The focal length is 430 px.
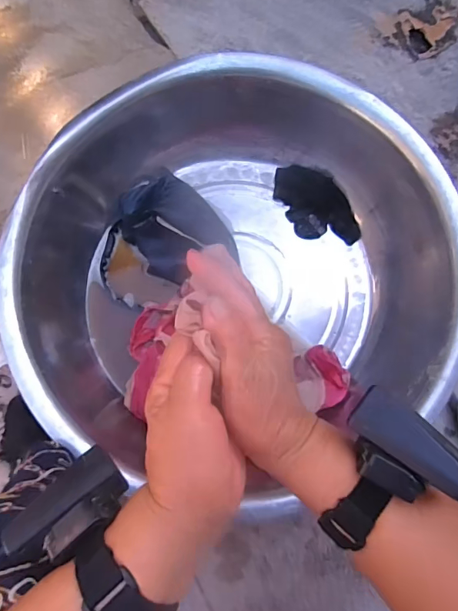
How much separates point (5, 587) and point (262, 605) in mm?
527

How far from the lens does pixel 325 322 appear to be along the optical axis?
0.756 meters

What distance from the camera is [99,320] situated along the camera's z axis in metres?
0.738

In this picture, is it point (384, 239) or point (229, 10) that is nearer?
point (384, 239)

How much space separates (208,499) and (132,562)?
4.9cm

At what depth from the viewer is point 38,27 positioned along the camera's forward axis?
90.8 cm

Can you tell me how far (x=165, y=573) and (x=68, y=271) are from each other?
55.3 centimetres

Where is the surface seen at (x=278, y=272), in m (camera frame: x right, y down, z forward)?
(0.089, -0.059, 0.776)

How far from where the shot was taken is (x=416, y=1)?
3.391 ft

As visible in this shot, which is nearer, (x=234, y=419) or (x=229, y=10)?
(x=234, y=419)

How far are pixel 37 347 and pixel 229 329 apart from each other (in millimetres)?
445

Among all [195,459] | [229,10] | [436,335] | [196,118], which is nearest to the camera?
[195,459]

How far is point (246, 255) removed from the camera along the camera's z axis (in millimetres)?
777

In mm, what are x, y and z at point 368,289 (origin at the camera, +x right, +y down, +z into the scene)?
(244, -28, 756)

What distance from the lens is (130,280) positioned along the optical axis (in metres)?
0.764

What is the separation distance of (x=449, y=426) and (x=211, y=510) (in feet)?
2.160

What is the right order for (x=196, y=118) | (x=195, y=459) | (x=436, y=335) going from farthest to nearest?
(x=196, y=118) → (x=436, y=335) → (x=195, y=459)

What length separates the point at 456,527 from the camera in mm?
249

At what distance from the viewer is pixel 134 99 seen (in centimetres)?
65.9

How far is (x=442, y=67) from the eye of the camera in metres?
0.998

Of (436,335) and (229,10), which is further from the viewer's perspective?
(229,10)

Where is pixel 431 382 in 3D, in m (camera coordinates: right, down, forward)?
(0.281, 0.106, 0.601)

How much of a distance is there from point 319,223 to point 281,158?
0.460 ft
